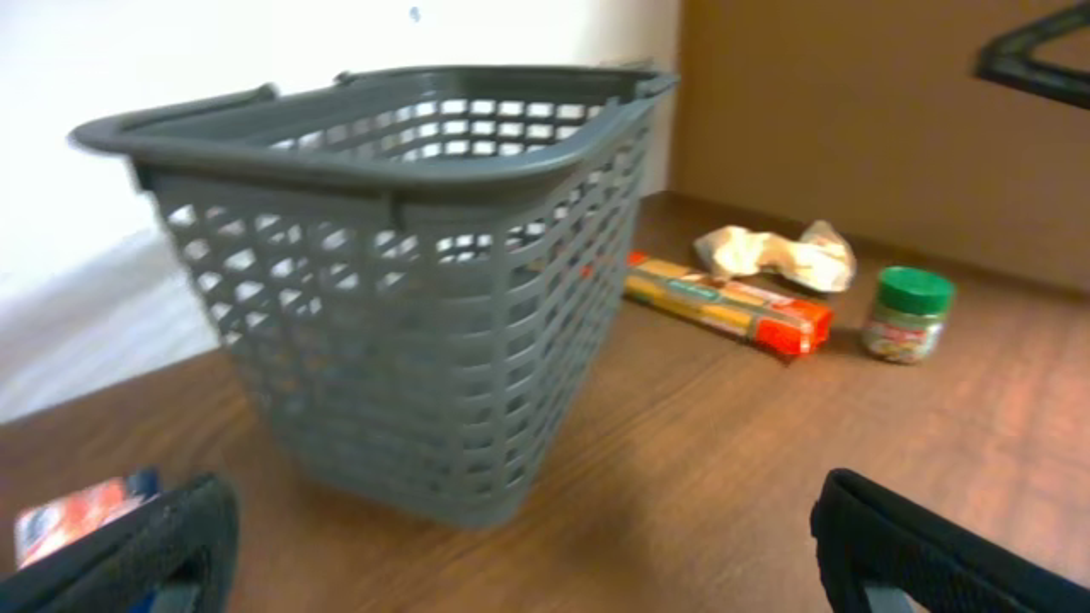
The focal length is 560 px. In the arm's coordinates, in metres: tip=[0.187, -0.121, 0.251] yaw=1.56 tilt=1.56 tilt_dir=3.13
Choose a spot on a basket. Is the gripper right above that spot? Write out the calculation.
Basket: pixel (399, 205)
Where the gripper would land: below the picture
Error right in the picture ≈ -0.065 m
Error up in the picture ≈ 0.171 m
Picture right, in the arm's axes = (cos(yaw), sin(yaw)) = (cos(1.56), sin(1.56)) = (0.011, 1.000)
Picture up, in the arm's axes = (-sin(yaw), cos(yaw)) = (-1.000, 0.011)
Move = error right · picture right + error up · picture up = -0.065 · (0.011, 1.000) + 0.171 · (-1.000, 0.011) = (-0.172, -0.063) m
Goal = tip + move = (0.187, -0.121) + (-0.172, -0.063) = (0.015, -0.184) m
Distance to move = √((-0.172)² + (-0.063)²) = 0.183 m
Lined up (within 0.02 m)? 0.183 ≥ 0.02, so no
